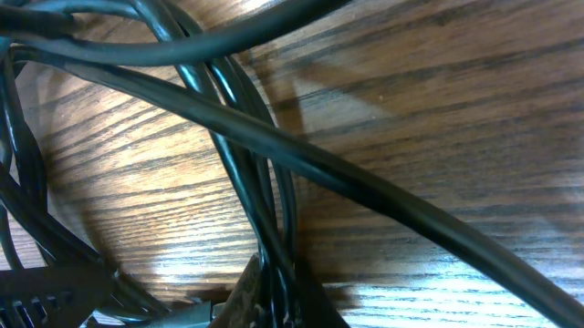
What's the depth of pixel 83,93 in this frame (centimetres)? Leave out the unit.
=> 10.3
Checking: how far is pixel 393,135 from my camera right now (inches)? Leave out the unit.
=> 2.7
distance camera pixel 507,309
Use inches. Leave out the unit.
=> 2.9
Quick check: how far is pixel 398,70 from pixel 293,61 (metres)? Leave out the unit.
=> 0.024
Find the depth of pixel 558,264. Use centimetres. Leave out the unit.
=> 6.6
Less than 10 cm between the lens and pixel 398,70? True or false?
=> True
